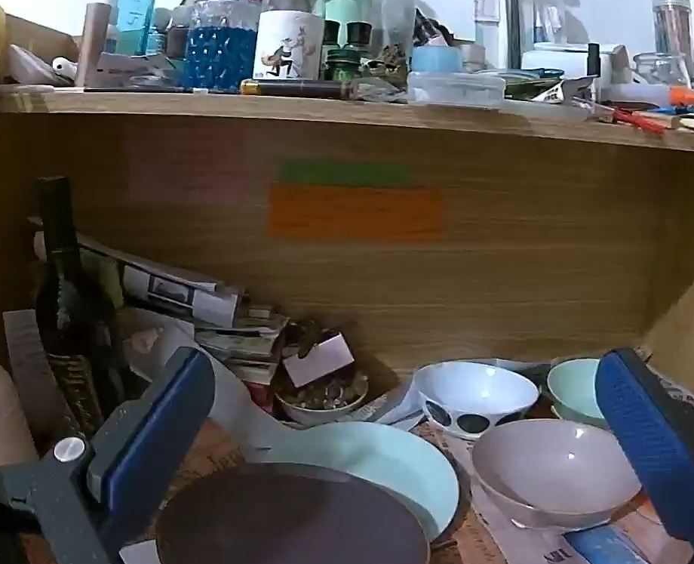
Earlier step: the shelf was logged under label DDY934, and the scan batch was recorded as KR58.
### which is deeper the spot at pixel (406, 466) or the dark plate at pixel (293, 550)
spot at pixel (406, 466)

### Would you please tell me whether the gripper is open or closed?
It is open.

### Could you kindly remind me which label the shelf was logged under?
Label DDY934

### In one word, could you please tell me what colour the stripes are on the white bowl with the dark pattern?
Spots

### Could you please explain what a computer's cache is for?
A cache keeps frequently used data close at hand so that it can be accessed more quickly.

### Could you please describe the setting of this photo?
It is a cluttered wooden shelf unit with dishes resting on printed paper in the lower section.

